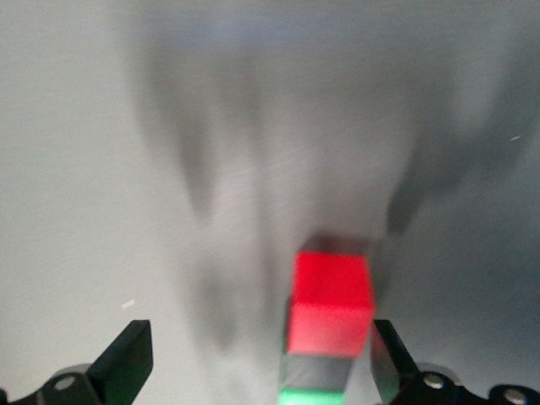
> Say which is more distant from the camera: pixel (415, 86) or pixel (520, 280).
a. pixel (520, 280)
b. pixel (415, 86)
a. pixel (520, 280)
> Next, the distance between pixel (320, 88) and pixel (335, 399).
a. 26 cm
b. 11 cm
c. 7 cm
d. 17 cm
d. 17 cm
> How far is pixel (341, 175) away from the red cube at (331, 302)?
a. 5 cm
b. 9 cm
c. 14 cm
d. 22 cm
a. 5 cm
